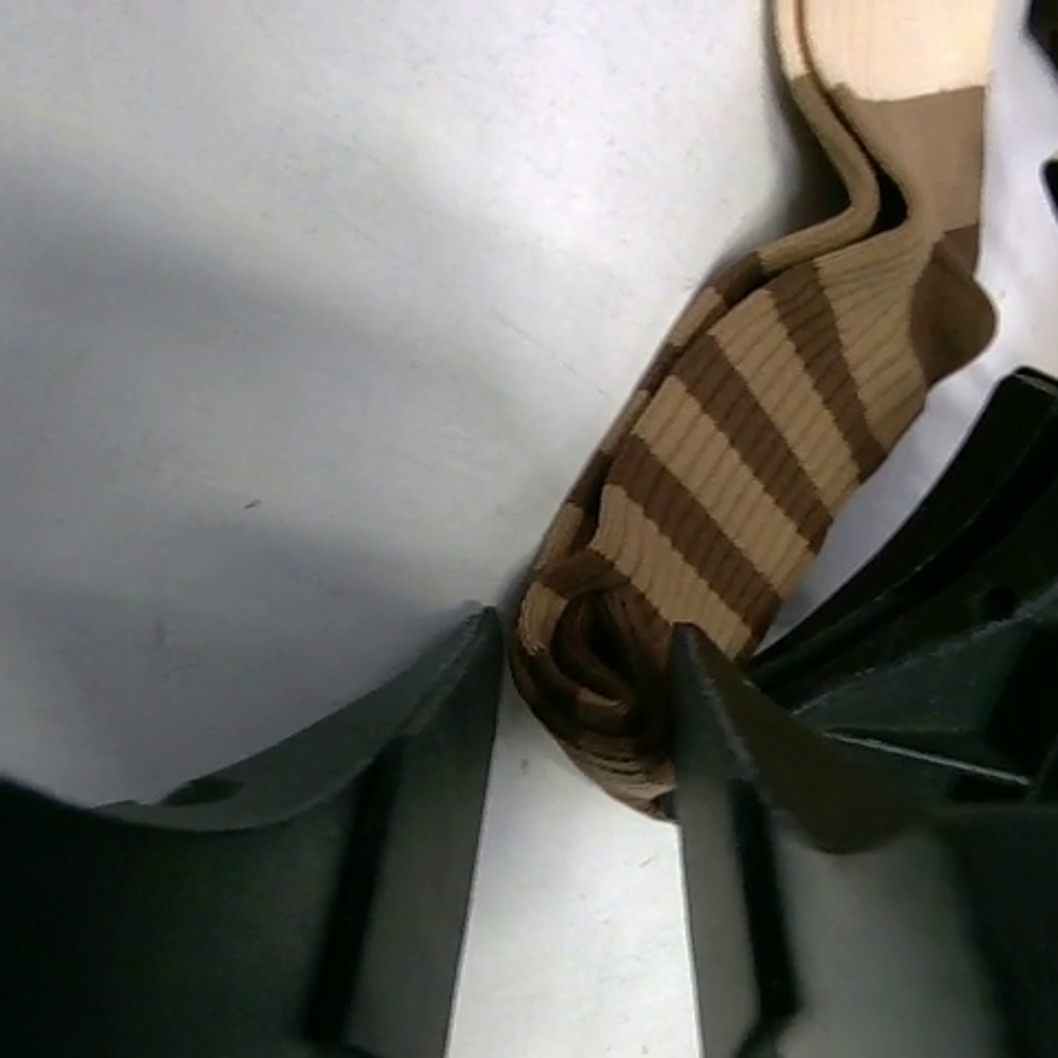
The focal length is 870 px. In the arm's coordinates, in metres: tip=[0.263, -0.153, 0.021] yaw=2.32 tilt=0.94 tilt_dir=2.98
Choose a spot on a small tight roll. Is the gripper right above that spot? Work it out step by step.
Small tight roll: pixel (605, 629)
Where the gripper would land: (553, 623)
Offset right in the picture ≈ 0.009 m
Offset up in the picture ≈ -0.003 m
Picture right, in the arm's axes = (cos(yaw), sin(yaw)) = (cos(2.32), sin(2.32)) = (-0.681, 0.732)
Picture up, in the arm's axes = (-sin(yaw), cos(yaw)) = (-0.732, -0.681)
Move = offset right · picture right + offset up · picture up = 0.009 · (-0.681, 0.732) + (-0.003) · (-0.732, -0.681) = (-0.004, 0.009) m
New position = tip + move = (0.263, -0.153) + (-0.004, 0.009) = (0.259, -0.144) m
Distance to move = √((-0.004)² + 0.009²) = 0.010 m
Lined up (within 0.02 m)? 0.010 < 0.02, so yes
